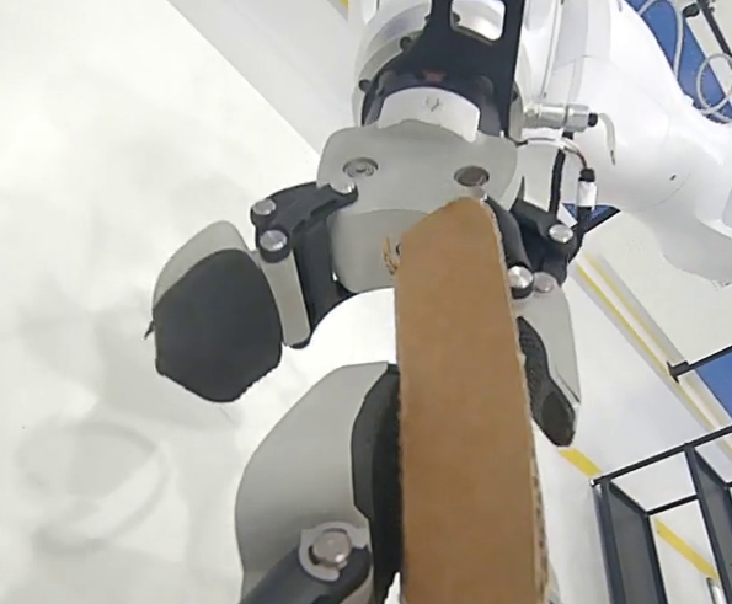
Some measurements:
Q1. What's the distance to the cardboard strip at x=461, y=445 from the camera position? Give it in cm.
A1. 9.5 cm

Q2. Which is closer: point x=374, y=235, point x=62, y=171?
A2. Point x=374, y=235

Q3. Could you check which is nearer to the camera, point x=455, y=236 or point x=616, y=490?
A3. Point x=455, y=236

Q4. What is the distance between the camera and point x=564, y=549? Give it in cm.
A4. 184.9 cm

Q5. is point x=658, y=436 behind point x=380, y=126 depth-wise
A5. Yep

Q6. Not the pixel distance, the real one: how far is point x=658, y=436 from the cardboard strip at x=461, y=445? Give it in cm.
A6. 338.1 cm

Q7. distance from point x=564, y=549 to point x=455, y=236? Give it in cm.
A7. 202.7 cm

